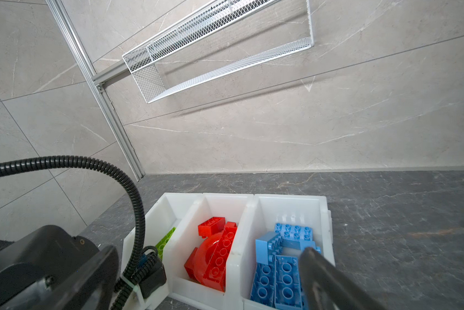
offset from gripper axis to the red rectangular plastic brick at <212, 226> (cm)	1 right and 21 down
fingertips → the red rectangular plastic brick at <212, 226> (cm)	29
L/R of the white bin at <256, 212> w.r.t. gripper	right
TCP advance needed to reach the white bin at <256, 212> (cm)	18
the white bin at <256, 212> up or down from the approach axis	down
